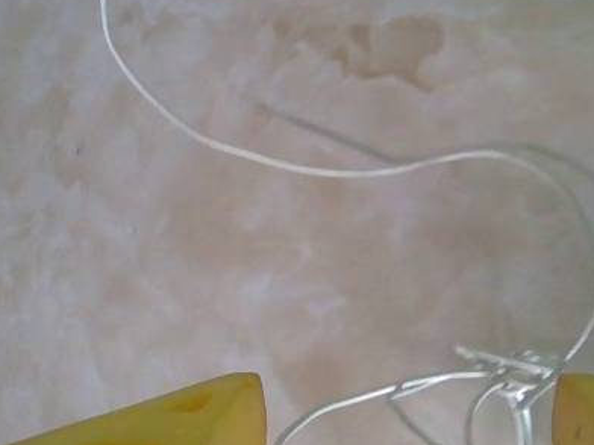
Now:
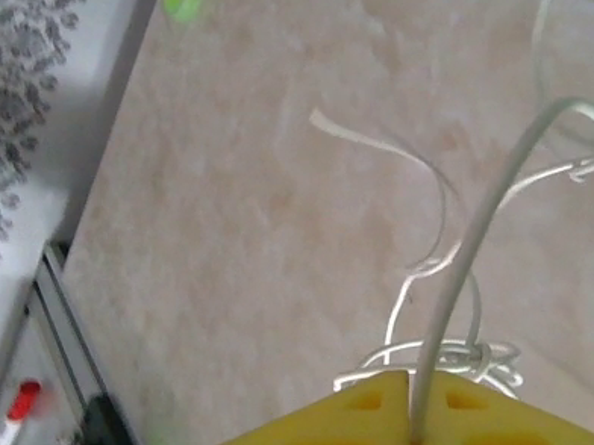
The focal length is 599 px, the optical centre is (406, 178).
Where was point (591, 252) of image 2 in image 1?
[224, 77]
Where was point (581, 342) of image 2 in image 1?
[209, 147]
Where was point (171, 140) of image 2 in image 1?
out of view
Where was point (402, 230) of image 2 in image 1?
[78, 96]
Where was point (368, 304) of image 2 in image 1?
[39, 166]
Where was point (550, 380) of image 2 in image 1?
[184, 183]
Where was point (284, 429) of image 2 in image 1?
on the gripper
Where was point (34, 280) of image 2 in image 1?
out of view
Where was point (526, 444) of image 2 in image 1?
on the gripper
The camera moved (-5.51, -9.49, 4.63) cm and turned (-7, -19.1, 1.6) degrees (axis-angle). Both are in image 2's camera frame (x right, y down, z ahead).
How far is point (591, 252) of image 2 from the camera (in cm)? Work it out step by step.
In image 1: (224, 77)
Lens distortion: small
Corrected for the turn = (224, 77) rotated by (7, 19.1, -1.6) degrees = (423, 8)
Disparity in y = 8 - 252 = -244 px
Pixels from centre = 8 - 178 = -170 px
Depth = (focal length * move down - pixels from centre * move ahead) / disparity = (599 * (-9.49) - (-170) * 4.63) / (-244) = (-5684.51 - (-787.1)) / (-244) = -4897.41 / (-244) = 20.1 cm
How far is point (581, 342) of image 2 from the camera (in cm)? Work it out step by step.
In image 1: (209, 147)
Lens distortion: small
Corrected for the turn = (209, 147) rotated by (7, 19.1, -1.6) degrees = (413, 78)
Disparity in y = 78 - 342 = -264 px
Pixels from centre = 78 - 178 = -100 px
Depth = (focal length * move down - pixels from centre * move ahead) / disparity = (599 * (-9.49) - (-100) * 4.63) / (-264) = (-5684.51 - (-463)) / (-264) = -5221.51 / (-264) = 19.8 cm
